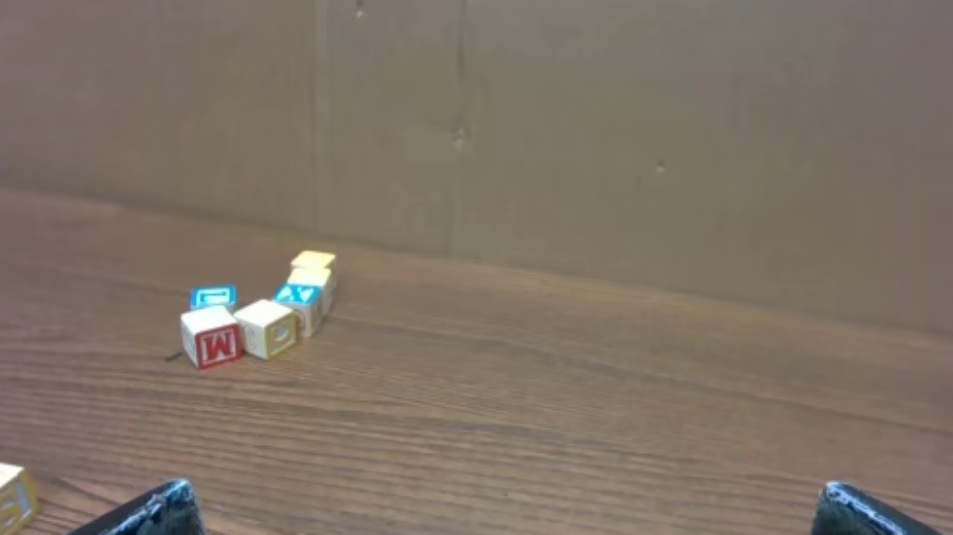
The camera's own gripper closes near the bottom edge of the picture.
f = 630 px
Which way should the end effector shift to line up with the animal block at pixel (207, 325), left or right?
left
Does the blue-faced cube at pixel (298, 298) lie closer than 900 mm to the tips of the claw?
yes
